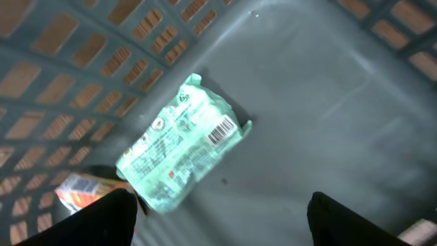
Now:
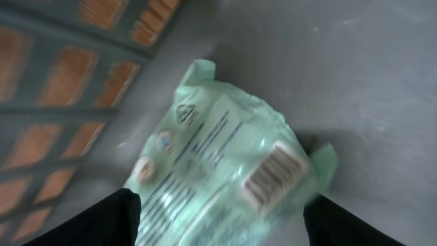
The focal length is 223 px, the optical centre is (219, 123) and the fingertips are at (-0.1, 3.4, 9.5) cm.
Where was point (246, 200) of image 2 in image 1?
[207, 142]
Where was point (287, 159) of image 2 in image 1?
[229, 123]
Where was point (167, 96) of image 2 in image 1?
[175, 89]
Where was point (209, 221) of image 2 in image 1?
[188, 153]
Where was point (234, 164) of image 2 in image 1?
[204, 125]
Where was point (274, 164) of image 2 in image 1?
[223, 125]
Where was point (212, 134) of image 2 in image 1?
[195, 109]
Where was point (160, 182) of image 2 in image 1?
[165, 131]
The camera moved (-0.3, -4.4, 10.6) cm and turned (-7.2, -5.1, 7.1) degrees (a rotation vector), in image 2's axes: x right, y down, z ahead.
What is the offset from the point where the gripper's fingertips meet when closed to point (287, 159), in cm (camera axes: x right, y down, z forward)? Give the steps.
In image 1: (229, 123)
Lens distortion: small
Corrected for the turn = (229, 123) rotated by (7.2, 5.1, -7.1) degrees = (247, 92)
Disparity in y = 92 - 159 = -67 px
Pixels from centre = 92 - 123 = -31 px
Depth = (focal length · move down - pixels from centre · move ahead) / disparity = (223 · (-4.4) - (-31) · 10.6) / (-67) = (-981.2 - (-328.6)) / (-67) = -652.6 / (-67) = 9.7 cm
Right of the camera = (x - centre x) · depth / focal length = (287 - 219) · 9.7 / 223 = 3.0 cm
Down from the camera = (y - centre y) · depth / focal length = (159 - 123) · 9.7 / 223 = 1.6 cm
From the fingertips = (right, down, depth) - fingertips = (3.0, 1.6, 9.7) - (-0.1, 3.4, 9.5) = (3.1, -1.8, 0.2) cm
Between the fingers? maybe
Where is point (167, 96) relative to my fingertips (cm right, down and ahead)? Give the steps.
In image 1: (175, 89)
Lens distortion: small
Corrected for the turn = (175, 89) rotated by (7.2, 5.1, -7.1) degrees = (189, 65)
Disparity in y = 65 - 96 = -31 px
Pixels from centre = 65 - 123 = -58 px
Depth = (focal length · move down - pixels from centre · move ahead) / disparity = (223 · (-4.4) - (-58) · 10.6) / (-31) = (-981.2 - (-614.8)) / (-31) = -366.4 / (-31) = 11.8 cm
Right of the camera = (x - centre x) · depth / focal length = (167 - 219) · 11.8 / 223 = -2.8 cm
Down from the camera = (y - centre y) · depth / focal length = (96 - 123) · 11.8 / 223 = -1.4 cm
From the fingertips = (right, down, depth) - fingertips = (-2.8, -1.4, 11.8) - (-0.1, 3.4, 9.5) = (-2.7, -4.8, 2.3) cm
Between the fingers? no
